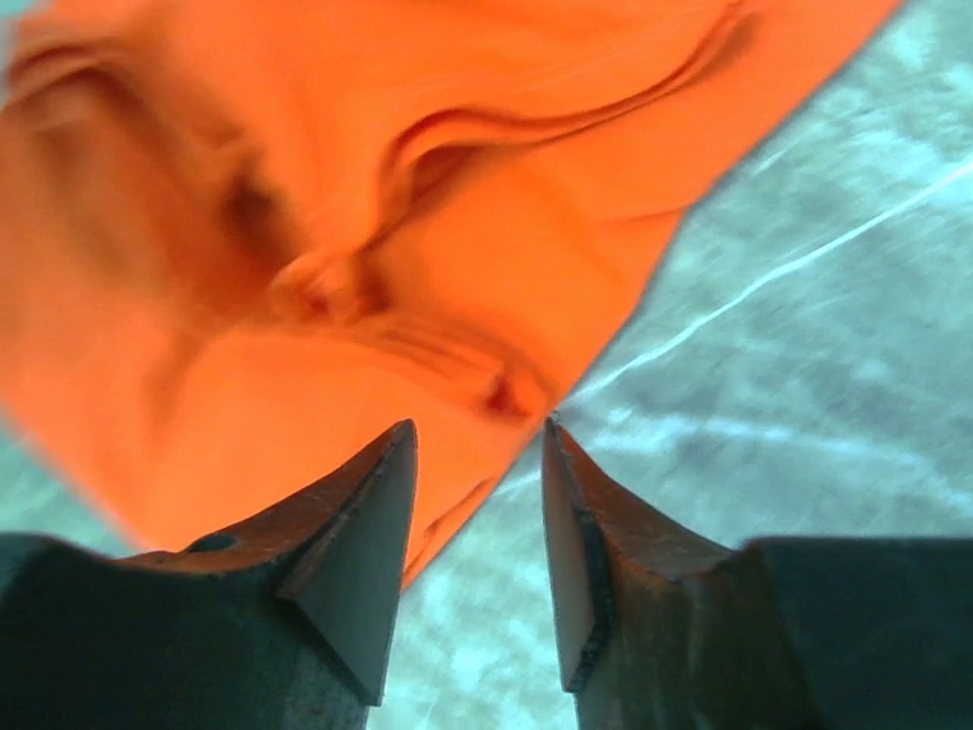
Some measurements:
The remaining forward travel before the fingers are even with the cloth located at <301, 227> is 3 in.
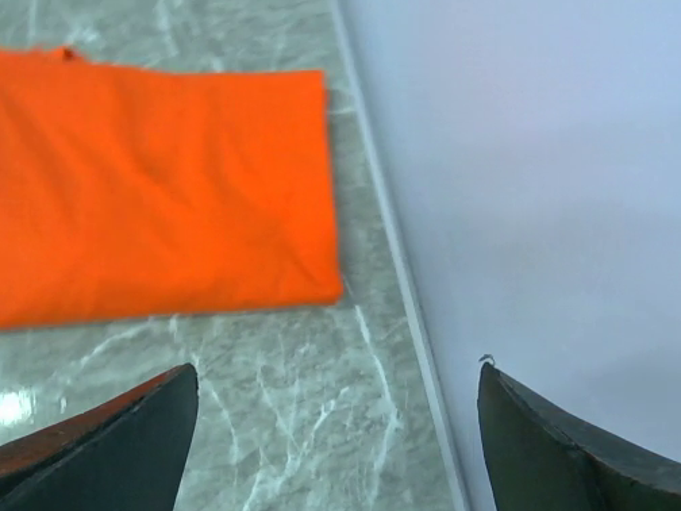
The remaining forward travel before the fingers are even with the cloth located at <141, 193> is 9 in.
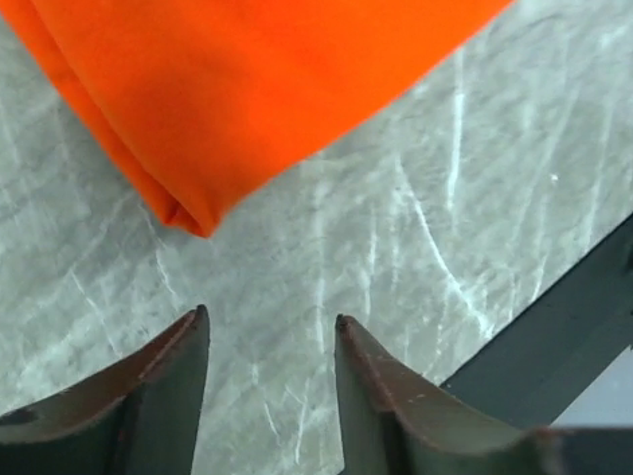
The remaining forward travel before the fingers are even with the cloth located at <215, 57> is 3 in.
